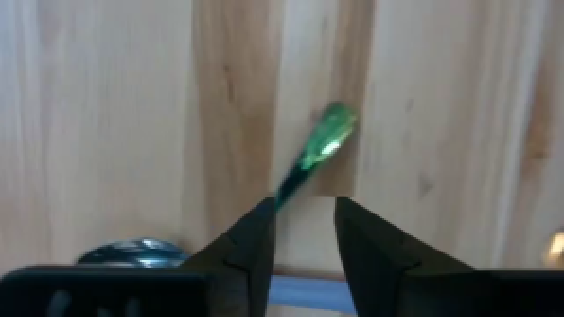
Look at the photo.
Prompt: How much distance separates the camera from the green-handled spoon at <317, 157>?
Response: About 5.4in

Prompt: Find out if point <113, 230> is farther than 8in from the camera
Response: No

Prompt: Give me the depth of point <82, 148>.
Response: About 5.4in

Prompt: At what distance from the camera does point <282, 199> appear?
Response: About 5.5in

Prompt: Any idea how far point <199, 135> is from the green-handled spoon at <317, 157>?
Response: About 2.3in

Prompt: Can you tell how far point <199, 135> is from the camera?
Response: About 5.5in

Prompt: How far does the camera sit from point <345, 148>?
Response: About 5.6in

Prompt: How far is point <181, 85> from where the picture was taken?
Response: About 5.4in

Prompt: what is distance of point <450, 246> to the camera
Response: About 6.0in

